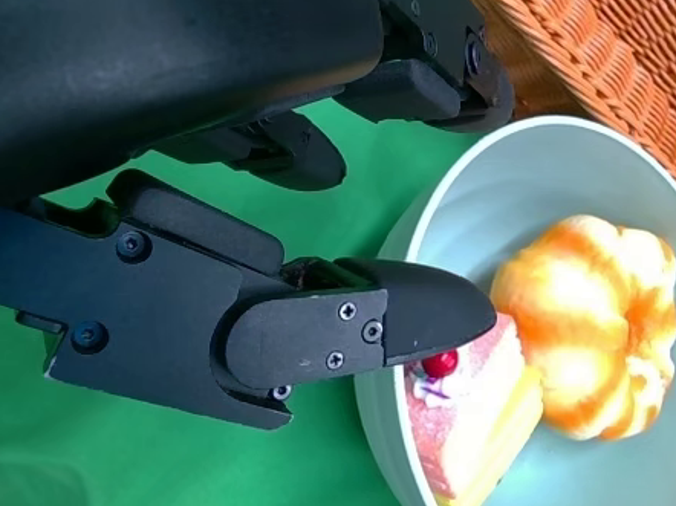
How far does the spot at <121, 408> lie from the point of view of this shot? A rough figure will do.
=> approx. 246 mm
The spot at <552, 343> is how far from the camera? A rough figure will do.
=> approx. 258 mm
What's the z-distance of the spot at <658, 12> from the camera? A rough figure will do.
=> approx. 393 mm
If I drew a straight line from the spot at <552, 343> to the spot at <121, 408>, how long would it be? A rough figure will do.
=> approx. 180 mm
How far does the spot at <123, 486> lie from the point of view of this shot? A rough figure will do.
=> approx. 243 mm
how far between the spot at <123, 486> and the spot at <575, 164>
A rough figure will do.
=> approx. 233 mm
The spot at <505, 45> nearer to the lens than the spot at <591, 404>?
=> no
